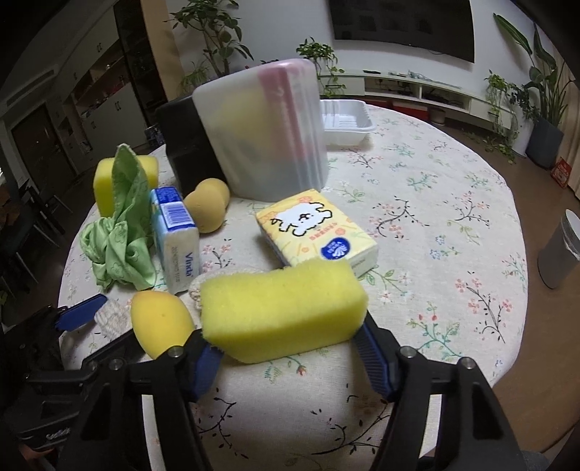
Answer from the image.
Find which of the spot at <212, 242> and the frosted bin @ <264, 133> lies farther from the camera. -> The spot at <212, 242> sits farther back.
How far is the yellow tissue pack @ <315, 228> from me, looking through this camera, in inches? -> About 5.4 in.
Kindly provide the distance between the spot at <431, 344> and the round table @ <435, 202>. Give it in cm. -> Close to 13.6 cm.
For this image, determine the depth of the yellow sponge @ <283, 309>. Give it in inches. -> Roughly 3.1 in from the viewpoint.
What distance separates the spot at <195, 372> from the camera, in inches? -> The depth is 2.7 in.
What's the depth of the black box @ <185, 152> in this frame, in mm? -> Maybe 198 mm.
